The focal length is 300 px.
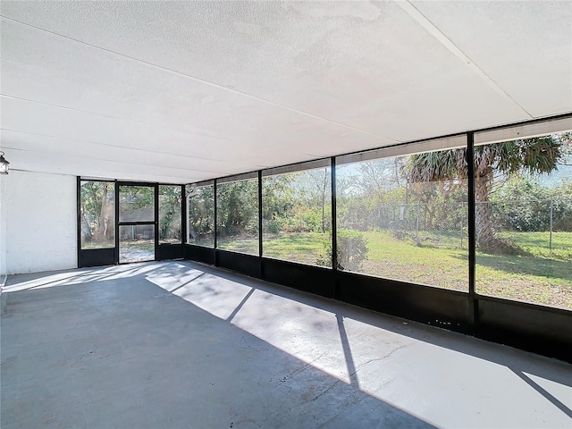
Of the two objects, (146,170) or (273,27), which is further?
(146,170)

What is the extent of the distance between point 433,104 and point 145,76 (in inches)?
89.3

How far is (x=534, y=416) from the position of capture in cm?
203

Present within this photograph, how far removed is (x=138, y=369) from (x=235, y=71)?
2.64 metres

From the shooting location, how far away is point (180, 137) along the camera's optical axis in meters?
3.60

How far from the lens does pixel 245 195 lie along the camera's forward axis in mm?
8242

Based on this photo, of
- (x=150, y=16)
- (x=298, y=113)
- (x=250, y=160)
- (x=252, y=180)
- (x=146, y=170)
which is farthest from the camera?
(x=252, y=180)

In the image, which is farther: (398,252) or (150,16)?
(398,252)

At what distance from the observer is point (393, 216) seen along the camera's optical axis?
19.8ft

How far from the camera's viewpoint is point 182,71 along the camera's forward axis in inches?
75.9

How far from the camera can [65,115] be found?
2.77 metres

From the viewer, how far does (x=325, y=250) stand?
6742 mm

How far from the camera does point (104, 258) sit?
7816 mm

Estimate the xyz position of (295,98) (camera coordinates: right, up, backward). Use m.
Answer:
(0.08, 0.93, -2.40)

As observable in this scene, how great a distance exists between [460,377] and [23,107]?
4.35 meters

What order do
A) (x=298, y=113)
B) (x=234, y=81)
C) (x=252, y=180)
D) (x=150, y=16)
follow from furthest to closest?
(x=252, y=180), (x=298, y=113), (x=234, y=81), (x=150, y=16)

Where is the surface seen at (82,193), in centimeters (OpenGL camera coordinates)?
(-514, 53, -754)

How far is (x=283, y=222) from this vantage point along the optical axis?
7.90 meters

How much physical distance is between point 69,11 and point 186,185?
8.18m

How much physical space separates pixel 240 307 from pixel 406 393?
271 cm

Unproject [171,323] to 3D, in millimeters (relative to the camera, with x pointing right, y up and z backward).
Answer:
(-1463, -1394, -3803)

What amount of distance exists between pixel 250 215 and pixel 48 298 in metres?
4.49

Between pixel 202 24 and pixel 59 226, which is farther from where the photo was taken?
pixel 59 226
